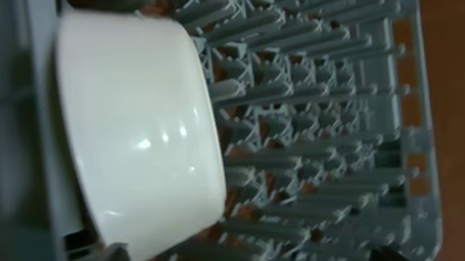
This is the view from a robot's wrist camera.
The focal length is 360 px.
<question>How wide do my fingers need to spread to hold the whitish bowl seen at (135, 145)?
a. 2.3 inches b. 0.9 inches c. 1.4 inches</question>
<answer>a. 2.3 inches</answer>
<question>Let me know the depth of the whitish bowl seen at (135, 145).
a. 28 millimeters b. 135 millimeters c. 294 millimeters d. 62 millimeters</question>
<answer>b. 135 millimeters</answer>
